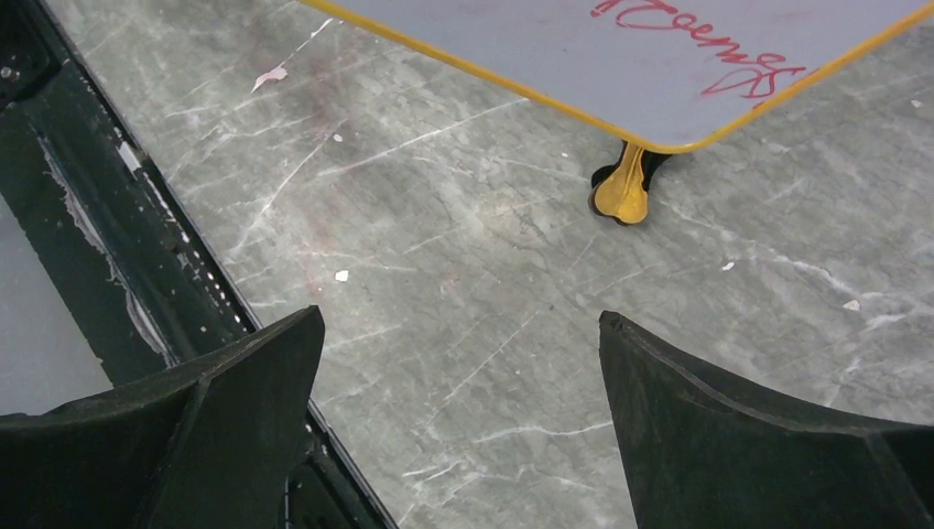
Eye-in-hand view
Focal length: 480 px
1. With 6 centimetres more along my pointing direction, would I still be short of the red writing?
Options: No | Yes
Yes
2. right shift needed to reach the red writing?
Options: Yes | No
Yes
3. Determine whether the board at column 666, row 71 is within 8 centimetres of the end-effector fingertips.
Options: No | Yes
No
